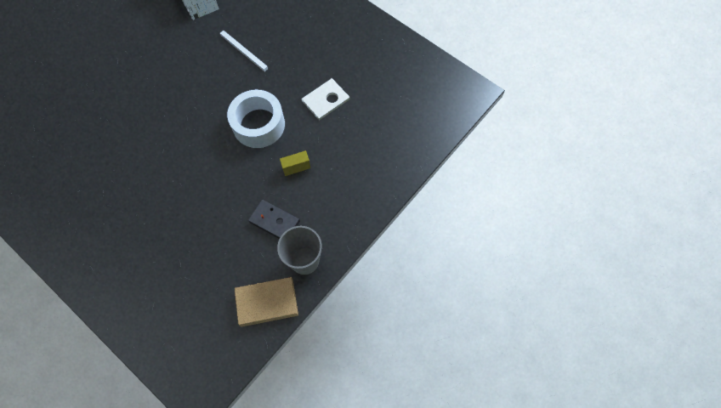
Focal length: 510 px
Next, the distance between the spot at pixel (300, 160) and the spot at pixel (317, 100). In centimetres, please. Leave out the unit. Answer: 16
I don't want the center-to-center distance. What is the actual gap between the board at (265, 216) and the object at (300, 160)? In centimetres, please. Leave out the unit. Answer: 7
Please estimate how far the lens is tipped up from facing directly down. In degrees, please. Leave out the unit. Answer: 22
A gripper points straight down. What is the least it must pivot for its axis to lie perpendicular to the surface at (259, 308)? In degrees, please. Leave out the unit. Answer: 0
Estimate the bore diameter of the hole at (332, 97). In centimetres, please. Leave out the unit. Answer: 3
